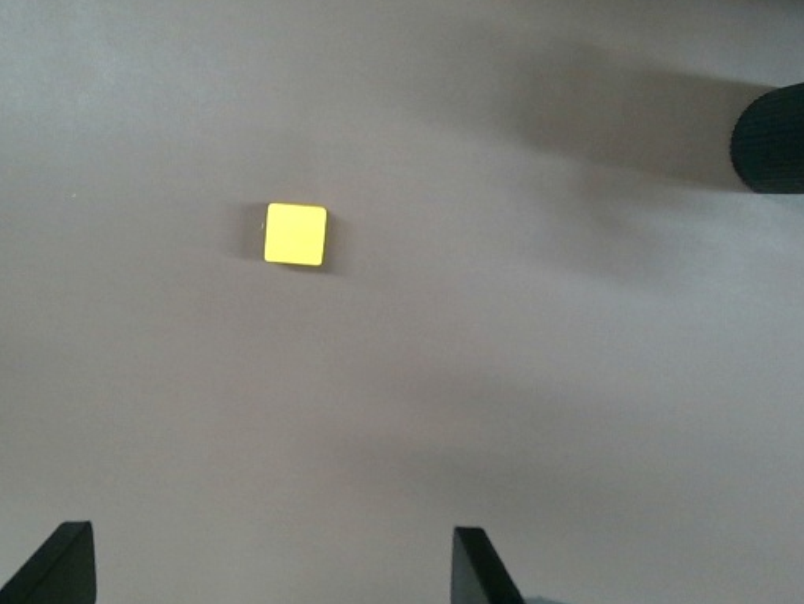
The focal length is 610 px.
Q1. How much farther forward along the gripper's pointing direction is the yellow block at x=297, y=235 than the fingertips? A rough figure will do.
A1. The approach depth from the fingertips to the yellow block at x=297, y=235 is about 0.37 m.

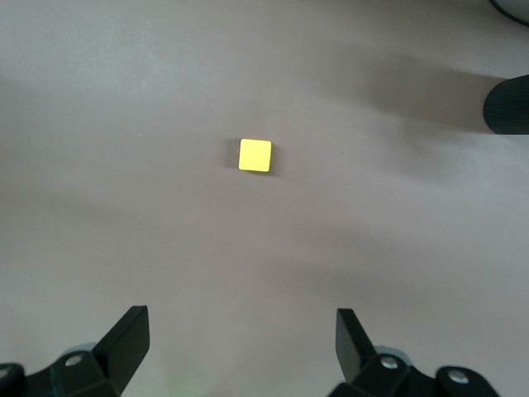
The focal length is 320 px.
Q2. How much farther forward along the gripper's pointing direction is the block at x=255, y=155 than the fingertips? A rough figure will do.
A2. The approach depth from the fingertips to the block at x=255, y=155 is about 0.37 m.

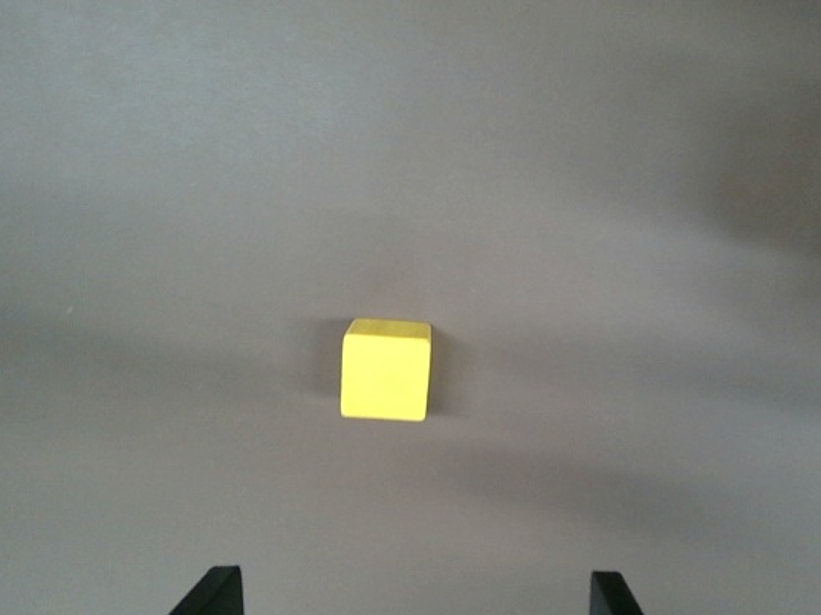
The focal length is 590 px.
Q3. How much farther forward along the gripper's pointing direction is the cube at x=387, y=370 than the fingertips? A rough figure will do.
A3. The approach depth from the fingertips to the cube at x=387, y=370 is about 0.18 m.

